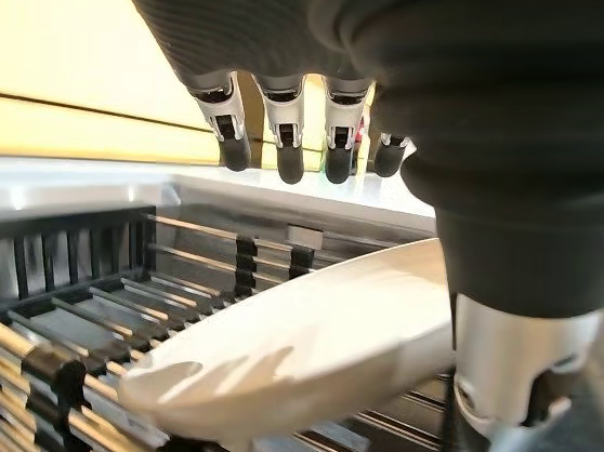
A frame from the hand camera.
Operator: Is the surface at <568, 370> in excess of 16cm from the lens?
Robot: no
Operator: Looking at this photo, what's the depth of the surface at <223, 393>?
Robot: approx. 12.8cm
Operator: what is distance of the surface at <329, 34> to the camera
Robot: approx. 6.5cm
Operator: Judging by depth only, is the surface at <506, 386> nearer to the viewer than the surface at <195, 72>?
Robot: yes
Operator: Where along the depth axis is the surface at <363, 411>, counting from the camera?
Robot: approx. 13.7cm
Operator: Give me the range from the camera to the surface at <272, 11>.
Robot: approx. 7.0cm
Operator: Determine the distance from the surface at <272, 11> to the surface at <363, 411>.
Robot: approx. 14.0cm
